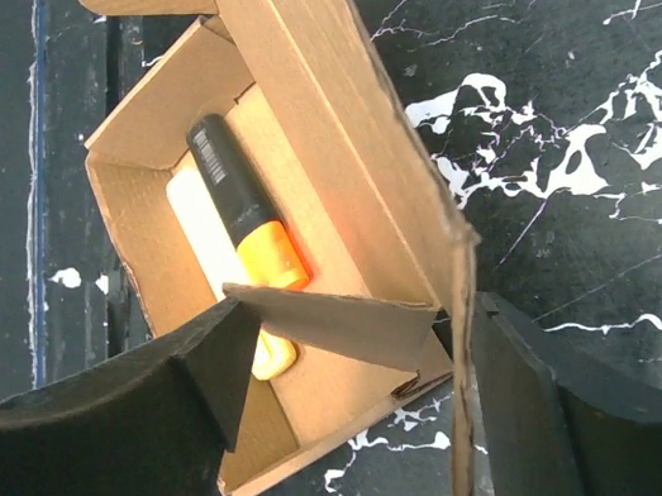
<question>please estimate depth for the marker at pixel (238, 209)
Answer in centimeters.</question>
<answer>26.5 centimeters</answer>
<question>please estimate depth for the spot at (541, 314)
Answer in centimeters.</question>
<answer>20.9 centimeters</answer>
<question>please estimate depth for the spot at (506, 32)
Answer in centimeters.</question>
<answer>22.1 centimeters</answer>
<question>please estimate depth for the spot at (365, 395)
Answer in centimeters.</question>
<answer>24.7 centimeters</answer>
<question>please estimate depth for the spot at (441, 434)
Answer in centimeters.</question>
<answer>22.9 centimeters</answer>
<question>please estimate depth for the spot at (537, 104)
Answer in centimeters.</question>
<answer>21.3 centimeters</answer>
